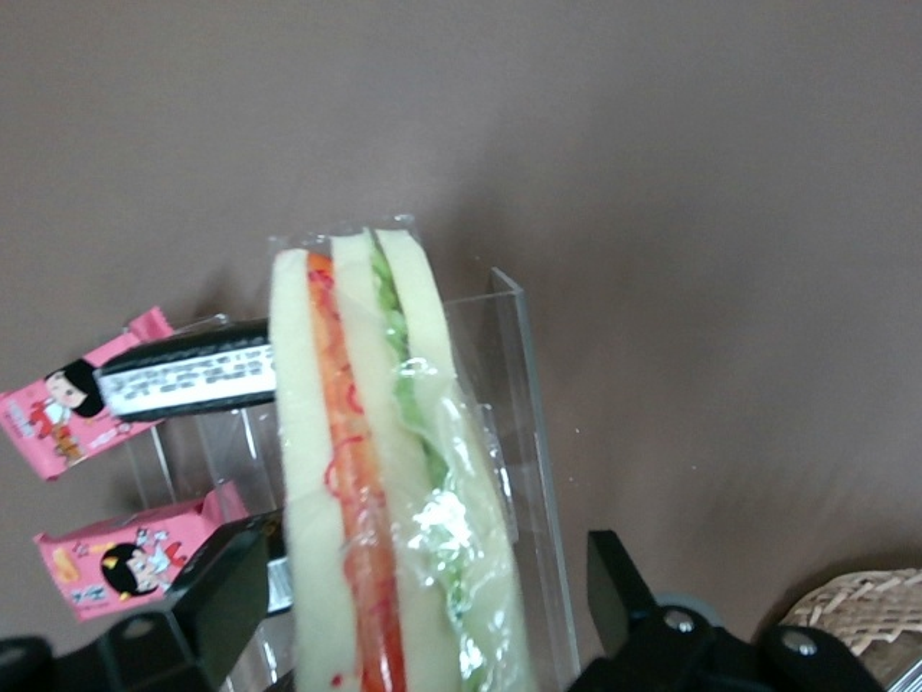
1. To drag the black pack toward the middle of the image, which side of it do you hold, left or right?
right
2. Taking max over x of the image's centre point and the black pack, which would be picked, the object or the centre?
the centre
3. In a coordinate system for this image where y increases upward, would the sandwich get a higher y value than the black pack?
no
